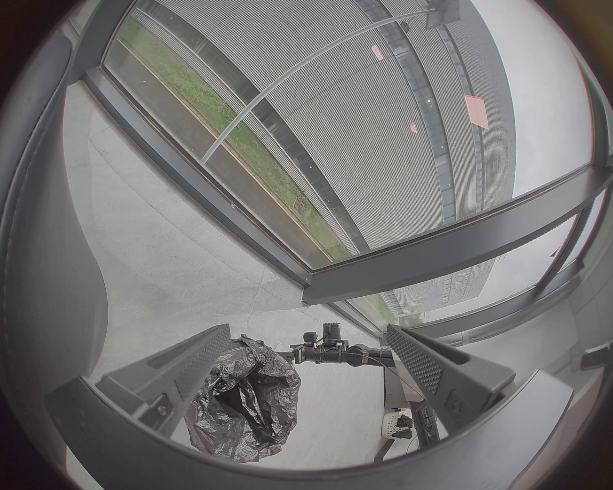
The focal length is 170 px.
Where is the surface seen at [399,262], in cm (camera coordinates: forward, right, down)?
(61.7, 37.6, 6.4)

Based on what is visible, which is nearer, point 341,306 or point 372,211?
point 372,211

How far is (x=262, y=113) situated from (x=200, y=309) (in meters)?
0.582

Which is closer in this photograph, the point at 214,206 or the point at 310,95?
the point at 310,95

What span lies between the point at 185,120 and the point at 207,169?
0.188 meters

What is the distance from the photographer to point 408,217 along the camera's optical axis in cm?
56.6

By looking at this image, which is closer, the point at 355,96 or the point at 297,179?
the point at 355,96

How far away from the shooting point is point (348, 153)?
1.442 feet

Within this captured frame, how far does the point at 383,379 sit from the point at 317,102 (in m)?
2.352

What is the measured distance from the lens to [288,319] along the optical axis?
0.686m

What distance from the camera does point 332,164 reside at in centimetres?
47.1

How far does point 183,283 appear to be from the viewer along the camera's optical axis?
0.397 m

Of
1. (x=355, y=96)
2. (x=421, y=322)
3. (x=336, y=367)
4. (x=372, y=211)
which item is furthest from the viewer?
(x=421, y=322)

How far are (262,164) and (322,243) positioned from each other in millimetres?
410

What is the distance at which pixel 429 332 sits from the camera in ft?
4.509

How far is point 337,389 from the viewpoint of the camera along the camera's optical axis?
0.782 metres

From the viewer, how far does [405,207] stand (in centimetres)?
54.0

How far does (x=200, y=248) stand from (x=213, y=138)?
1.160ft

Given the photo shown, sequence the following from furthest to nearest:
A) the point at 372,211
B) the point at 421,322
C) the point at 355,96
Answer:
the point at 421,322 → the point at 372,211 → the point at 355,96

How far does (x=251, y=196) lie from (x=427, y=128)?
61.2 centimetres

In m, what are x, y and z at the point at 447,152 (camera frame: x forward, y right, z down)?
(0.367, 0.429, -0.285)

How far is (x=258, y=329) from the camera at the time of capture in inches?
21.65

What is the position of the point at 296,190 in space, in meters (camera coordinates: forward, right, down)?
(0.553, -0.033, -0.191)
